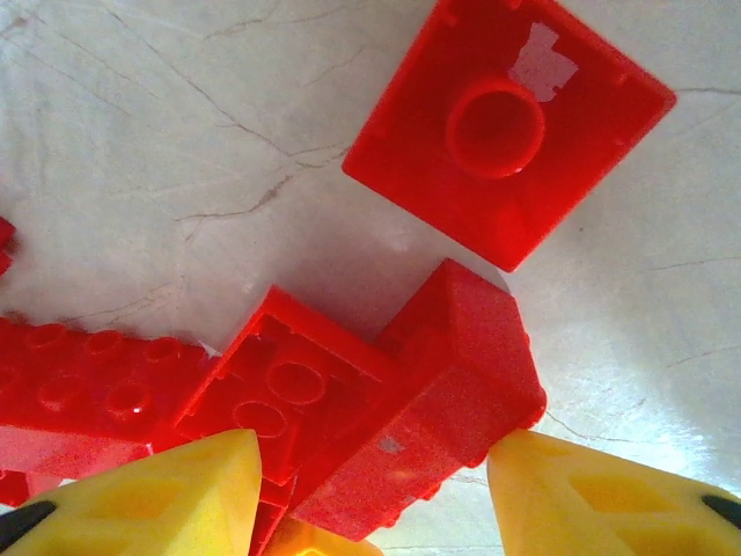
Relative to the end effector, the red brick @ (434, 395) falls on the right.
